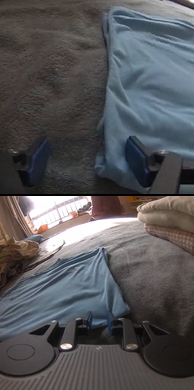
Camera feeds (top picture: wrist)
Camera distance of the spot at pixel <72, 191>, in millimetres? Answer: ~154 millimetres
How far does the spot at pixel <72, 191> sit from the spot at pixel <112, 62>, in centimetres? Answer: ~13.6 centimetres
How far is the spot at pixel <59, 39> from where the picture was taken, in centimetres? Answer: ~25.7 centimetres
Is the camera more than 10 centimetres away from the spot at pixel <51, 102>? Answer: Yep
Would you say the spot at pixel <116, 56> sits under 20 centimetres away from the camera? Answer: Nope
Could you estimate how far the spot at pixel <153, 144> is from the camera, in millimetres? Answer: ~184 millimetres
